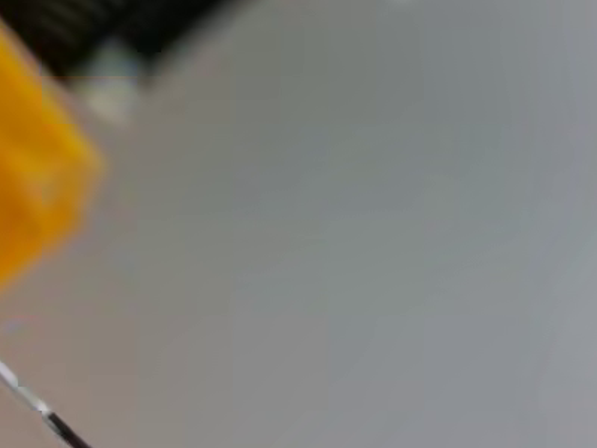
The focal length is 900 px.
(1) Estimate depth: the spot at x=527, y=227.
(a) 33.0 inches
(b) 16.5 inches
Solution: (b) 16.5 inches
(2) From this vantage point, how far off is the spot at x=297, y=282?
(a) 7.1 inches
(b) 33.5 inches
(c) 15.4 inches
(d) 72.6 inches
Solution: (c) 15.4 inches
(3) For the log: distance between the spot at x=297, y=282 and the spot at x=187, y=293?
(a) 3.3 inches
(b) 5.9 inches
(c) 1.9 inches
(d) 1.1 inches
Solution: (c) 1.9 inches
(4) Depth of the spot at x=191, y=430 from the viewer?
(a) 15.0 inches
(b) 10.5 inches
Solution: (a) 15.0 inches
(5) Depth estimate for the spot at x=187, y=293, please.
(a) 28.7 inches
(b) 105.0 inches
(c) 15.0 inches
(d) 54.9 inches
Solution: (c) 15.0 inches
